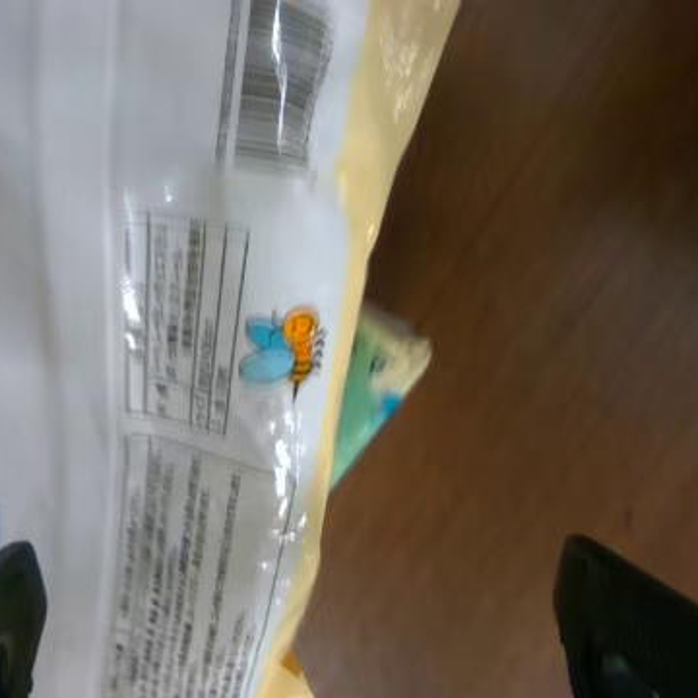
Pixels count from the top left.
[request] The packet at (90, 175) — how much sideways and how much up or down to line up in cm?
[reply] left: 3.3 centimeters; up: 5.3 centimeters
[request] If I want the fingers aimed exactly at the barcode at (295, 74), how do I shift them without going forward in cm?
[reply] left: 0.0 centimeters; up: 6.8 centimeters
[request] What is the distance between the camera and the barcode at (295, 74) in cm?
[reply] 9.5 centimeters
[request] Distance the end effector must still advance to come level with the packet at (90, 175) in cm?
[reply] 3.1 centimeters
